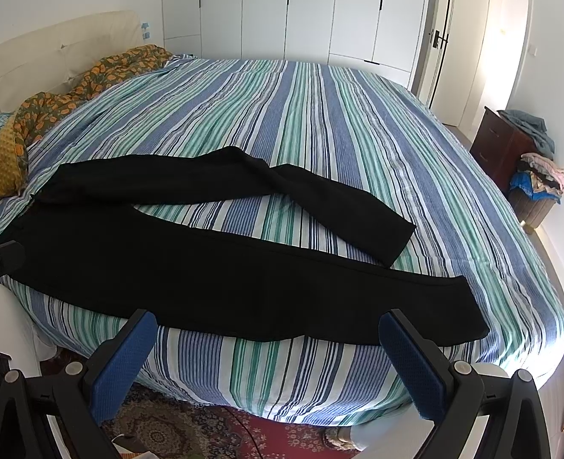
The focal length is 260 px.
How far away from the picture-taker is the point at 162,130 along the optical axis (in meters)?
0.675

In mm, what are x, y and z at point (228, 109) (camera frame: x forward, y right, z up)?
(793, -174, 399)

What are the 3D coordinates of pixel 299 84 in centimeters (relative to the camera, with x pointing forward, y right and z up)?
(106.1, 8.7, 65.6)

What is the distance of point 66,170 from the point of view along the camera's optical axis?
513 millimetres

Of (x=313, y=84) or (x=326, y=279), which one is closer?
(x=326, y=279)

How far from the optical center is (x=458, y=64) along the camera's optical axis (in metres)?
1.875

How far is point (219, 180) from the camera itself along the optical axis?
487 millimetres

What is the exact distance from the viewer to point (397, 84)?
4.522ft

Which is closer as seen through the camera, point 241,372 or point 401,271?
point 241,372

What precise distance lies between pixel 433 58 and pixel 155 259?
2.827 metres

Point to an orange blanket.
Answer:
[50,113]

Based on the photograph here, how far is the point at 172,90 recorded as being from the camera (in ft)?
3.141

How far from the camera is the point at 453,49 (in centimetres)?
174.0

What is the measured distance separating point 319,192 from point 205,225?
208mm

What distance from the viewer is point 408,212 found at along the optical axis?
19.21 inches

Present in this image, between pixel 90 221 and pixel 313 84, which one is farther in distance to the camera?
pixel 313 84

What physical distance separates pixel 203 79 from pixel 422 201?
1125 mm

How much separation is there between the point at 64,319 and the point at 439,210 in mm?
735
